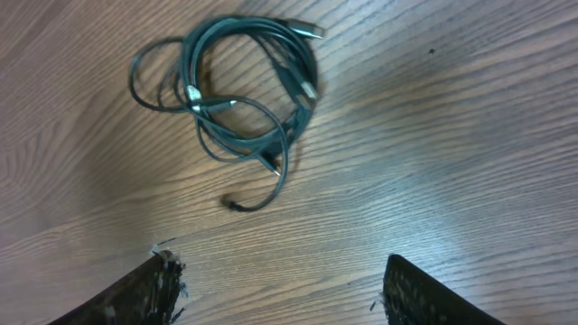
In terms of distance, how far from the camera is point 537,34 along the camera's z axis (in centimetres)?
18.8

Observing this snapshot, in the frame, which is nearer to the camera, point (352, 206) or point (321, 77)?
point (321, 77)

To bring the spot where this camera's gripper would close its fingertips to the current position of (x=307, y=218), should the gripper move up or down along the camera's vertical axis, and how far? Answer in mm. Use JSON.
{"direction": "down", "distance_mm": 23}

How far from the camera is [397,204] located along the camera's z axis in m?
0.26

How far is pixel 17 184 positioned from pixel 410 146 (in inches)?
21.43

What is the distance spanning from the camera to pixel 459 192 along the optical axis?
239 millimetres

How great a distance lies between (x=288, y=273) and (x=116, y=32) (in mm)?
307

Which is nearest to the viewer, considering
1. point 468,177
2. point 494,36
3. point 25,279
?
point 494,36

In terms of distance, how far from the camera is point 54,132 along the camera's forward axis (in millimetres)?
368

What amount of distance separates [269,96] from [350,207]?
0.416ft

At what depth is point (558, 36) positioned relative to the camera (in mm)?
185

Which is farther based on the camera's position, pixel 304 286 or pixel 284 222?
pixel 304 286

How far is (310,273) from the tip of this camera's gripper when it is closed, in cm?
24.4

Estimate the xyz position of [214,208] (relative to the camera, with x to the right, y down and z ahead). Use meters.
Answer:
(-0.081, 0.054, 0.329)

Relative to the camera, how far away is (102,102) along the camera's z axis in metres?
0.33

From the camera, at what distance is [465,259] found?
0.846 feet

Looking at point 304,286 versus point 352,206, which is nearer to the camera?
point 352,206

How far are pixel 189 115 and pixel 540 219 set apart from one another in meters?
0.32

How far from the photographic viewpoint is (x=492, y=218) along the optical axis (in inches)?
9.38

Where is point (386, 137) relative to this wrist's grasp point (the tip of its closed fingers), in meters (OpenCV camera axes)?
(0.083, -0.054, 0.147)

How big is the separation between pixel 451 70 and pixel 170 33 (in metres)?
0.24

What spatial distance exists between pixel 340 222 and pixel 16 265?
2.018 ft

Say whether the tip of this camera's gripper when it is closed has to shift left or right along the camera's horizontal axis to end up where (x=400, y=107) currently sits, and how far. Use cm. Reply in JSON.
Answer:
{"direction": "right", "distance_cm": 9.0}

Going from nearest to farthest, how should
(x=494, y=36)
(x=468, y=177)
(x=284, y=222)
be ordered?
(x=494, y=36), (x=468, y=177), (x=284, y=222)

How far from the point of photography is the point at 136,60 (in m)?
0.29

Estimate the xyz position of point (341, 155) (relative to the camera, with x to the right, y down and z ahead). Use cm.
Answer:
(4.9, -0.5, 26.0)

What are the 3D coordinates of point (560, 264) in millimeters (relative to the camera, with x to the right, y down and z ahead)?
(221, 83, 235)
